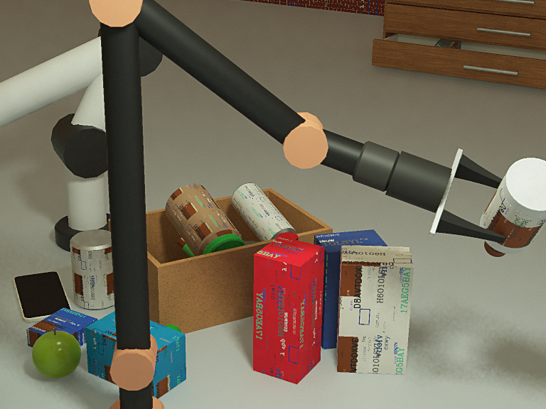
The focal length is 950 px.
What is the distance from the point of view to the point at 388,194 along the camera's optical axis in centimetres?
112.3

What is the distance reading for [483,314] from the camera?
4.917 feet

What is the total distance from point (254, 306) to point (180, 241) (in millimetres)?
278

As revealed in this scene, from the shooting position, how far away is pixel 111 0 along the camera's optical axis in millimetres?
970

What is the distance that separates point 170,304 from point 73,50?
1.647 ft

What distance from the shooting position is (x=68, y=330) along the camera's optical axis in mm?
1378

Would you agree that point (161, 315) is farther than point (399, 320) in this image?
Yes

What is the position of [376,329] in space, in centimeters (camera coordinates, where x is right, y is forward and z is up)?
(14.2, 130.8, -17.3)

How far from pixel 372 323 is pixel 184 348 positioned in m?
0.259

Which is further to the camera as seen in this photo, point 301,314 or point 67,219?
point 67,219

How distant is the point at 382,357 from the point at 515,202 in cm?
37.7

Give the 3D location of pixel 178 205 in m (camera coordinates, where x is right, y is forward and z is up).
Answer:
(-0.148, 1.490, -0.002)

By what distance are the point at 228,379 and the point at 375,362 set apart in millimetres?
205

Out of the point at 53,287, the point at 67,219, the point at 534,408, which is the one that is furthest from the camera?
the point at 67,219

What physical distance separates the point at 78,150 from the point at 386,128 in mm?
999

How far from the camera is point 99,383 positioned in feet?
4.270

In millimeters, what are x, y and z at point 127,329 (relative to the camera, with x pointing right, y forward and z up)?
(-172, 1125, -149)

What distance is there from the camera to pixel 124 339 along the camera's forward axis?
44.57 inches

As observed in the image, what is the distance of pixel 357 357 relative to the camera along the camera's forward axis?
132.6cm

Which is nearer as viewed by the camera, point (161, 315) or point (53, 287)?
point (161, 315)

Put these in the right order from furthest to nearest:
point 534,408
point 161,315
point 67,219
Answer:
point 67,219, point 161,315, point 534,408

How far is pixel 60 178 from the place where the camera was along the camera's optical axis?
2.032m

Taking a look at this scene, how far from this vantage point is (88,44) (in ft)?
5.308
